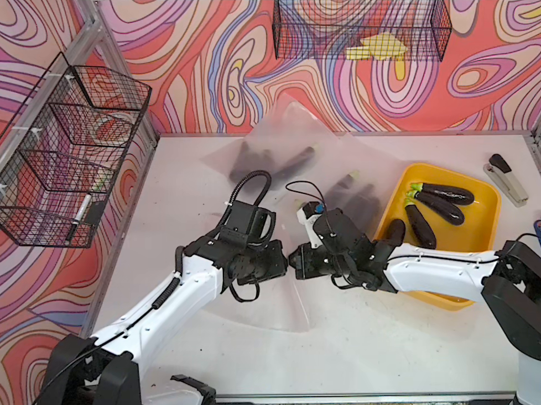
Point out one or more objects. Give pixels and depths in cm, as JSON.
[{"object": "grey black stapler", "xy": [495, 169], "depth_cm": 110.2}]
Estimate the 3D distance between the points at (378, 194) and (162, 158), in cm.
64.8
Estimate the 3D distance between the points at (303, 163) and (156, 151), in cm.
45.0
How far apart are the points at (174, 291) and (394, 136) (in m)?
0.876
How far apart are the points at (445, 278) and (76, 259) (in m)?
0.803
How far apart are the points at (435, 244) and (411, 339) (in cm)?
22.5
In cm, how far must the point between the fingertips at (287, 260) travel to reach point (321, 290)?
12.1
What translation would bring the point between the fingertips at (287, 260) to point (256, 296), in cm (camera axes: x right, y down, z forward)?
-4.0, 3.4, -14.2
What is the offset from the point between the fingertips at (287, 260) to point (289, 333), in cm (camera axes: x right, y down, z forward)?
0.5, 15.3, -0.5
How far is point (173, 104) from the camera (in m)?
1.174
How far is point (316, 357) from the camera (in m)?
0.828
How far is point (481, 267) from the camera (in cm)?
52.5
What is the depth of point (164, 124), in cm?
123.2
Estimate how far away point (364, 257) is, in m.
0.703
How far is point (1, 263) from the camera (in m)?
0.695
